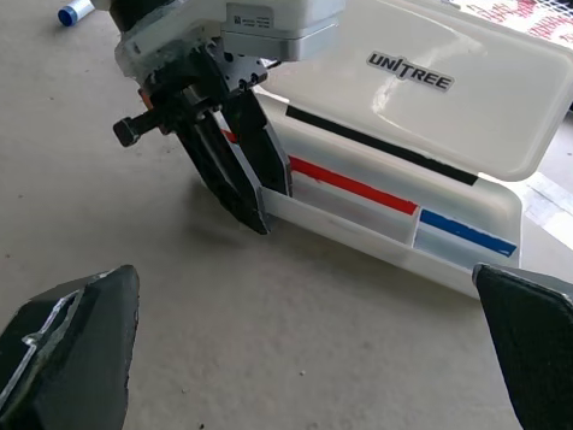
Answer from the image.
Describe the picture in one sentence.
A black robot gripper touches the edge of an open white plastic box with red, blue and black strips on a grey surface, while the dark jaws of another gripper show at the lower corners.
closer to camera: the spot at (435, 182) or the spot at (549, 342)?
the spot at (549, 342)
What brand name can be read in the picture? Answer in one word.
Unitree
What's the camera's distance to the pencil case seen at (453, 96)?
29.3cm
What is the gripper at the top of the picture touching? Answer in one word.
Box
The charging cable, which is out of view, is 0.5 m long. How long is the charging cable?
The charging cable is 0.5 m long.
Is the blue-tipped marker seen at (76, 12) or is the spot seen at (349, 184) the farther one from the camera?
the blue-tipped marker
